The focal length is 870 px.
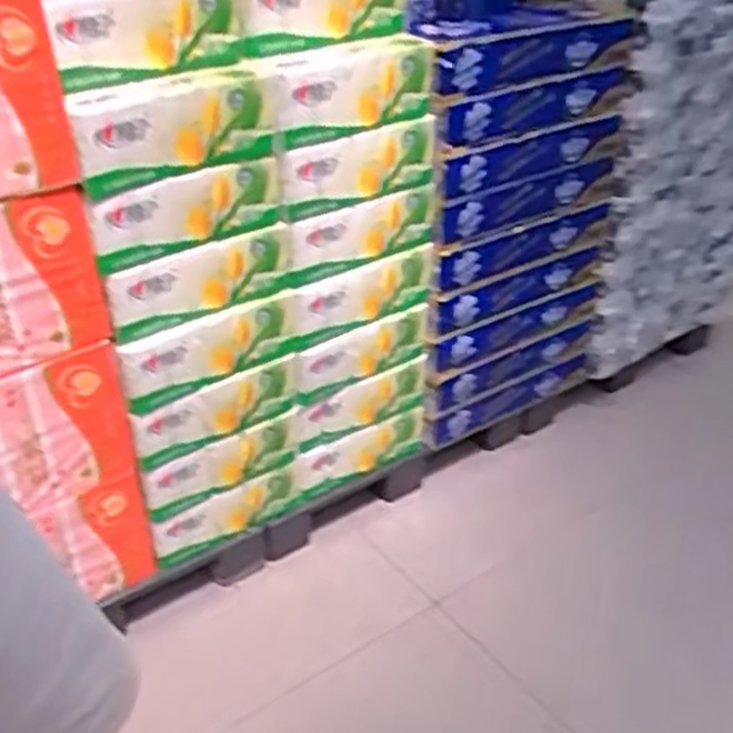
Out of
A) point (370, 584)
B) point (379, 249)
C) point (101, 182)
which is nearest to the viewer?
point (101, 182)

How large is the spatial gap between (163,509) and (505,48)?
47.37 inches

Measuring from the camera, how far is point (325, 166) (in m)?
1.62

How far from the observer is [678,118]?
2215 mm

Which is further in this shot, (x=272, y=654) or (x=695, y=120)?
(x=695, y=120)

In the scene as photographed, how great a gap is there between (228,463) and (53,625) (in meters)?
1.47

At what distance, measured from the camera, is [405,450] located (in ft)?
7.00

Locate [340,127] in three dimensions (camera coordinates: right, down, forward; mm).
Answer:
(-48, -437, 1591)

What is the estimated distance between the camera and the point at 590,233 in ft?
7.12

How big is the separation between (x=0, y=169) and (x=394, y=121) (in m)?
0.74

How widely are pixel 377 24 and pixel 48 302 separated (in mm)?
820

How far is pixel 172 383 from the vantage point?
1.59 meters

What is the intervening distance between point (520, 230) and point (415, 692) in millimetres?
1056

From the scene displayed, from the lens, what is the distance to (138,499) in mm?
1703

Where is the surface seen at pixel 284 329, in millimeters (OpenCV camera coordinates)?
(-162, -73, 1712)

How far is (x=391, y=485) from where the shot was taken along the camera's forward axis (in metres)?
2.16

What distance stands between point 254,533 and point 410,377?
506 mm

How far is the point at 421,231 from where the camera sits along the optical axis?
6.041ft

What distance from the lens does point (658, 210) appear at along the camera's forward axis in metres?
2.19

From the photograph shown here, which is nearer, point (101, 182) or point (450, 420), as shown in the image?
point (101, 182)

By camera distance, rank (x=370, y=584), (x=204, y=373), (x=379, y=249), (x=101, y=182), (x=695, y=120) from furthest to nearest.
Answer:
(x=695, y=120) > (x=370, y=584) > (x=379, y=249) > (x=204, y=373) > (x=101, y=182)

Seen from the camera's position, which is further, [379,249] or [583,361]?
[583,361]

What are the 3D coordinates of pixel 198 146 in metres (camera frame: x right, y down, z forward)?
(-0.288, -0.377, 1.479)
